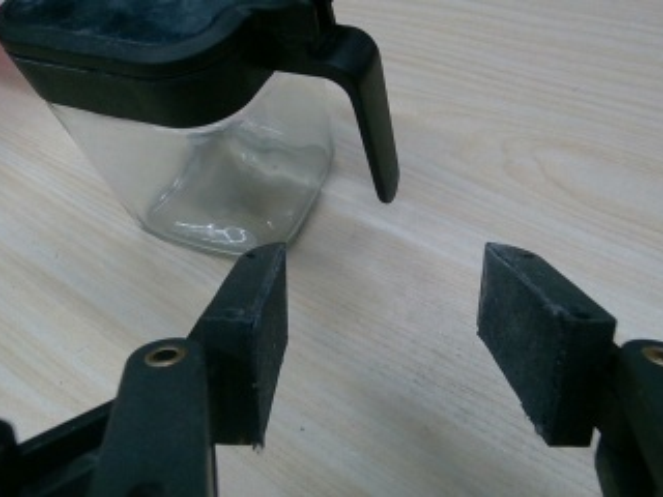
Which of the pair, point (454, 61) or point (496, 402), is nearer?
point (496, 402)

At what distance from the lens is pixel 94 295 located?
6.84 inches

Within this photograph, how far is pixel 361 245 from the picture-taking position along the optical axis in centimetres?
17.3

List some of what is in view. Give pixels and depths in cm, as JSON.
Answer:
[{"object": "jar", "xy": [218, 156], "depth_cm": 21.3}]

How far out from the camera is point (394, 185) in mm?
155

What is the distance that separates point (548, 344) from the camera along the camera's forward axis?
7.3cm

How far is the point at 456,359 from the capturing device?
142mm

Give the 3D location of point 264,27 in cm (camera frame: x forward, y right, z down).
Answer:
(11.1, -1.7, -5.4)

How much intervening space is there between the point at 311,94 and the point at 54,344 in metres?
0.160

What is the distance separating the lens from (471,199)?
179 millimetres

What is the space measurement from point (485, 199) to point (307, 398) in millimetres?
103

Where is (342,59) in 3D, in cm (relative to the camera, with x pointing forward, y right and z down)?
(11.4, 0.3, -4.8)

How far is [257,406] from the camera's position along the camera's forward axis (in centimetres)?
7.2

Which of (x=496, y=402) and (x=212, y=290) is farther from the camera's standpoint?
(x=212, y=290)

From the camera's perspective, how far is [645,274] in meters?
0.151

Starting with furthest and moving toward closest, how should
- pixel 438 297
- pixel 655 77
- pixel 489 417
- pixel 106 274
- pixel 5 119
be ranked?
1. pixel 5 119
2. pixel 655 77
3. pixel 106 274
4. pixel 438 297
5. pixel 489 417

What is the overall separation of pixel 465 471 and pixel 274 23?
5.04 inches

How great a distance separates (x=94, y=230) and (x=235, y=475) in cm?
12.1
